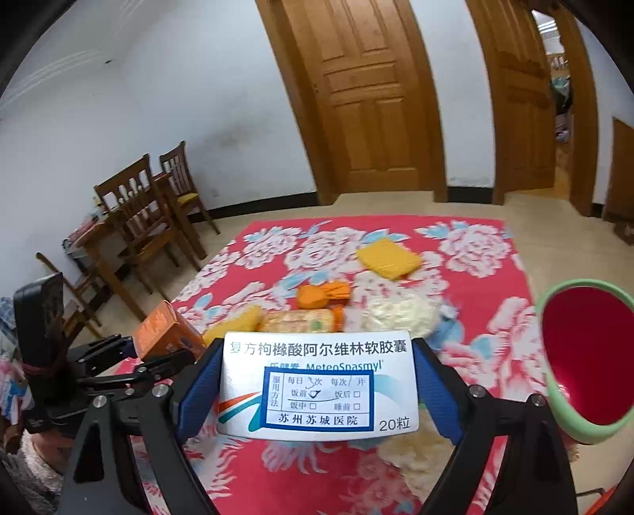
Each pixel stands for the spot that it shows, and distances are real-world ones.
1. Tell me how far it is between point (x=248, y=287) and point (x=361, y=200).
Estimated: 1605 millimeters.
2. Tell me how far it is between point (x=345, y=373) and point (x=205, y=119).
Estimated: 2299 millimeters.
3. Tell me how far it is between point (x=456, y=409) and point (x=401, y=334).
Estimated: 47 millimeters.
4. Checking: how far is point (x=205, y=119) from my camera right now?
About 1630 millimeters.
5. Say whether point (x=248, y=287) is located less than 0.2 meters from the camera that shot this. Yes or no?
no
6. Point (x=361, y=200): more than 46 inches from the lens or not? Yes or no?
yes
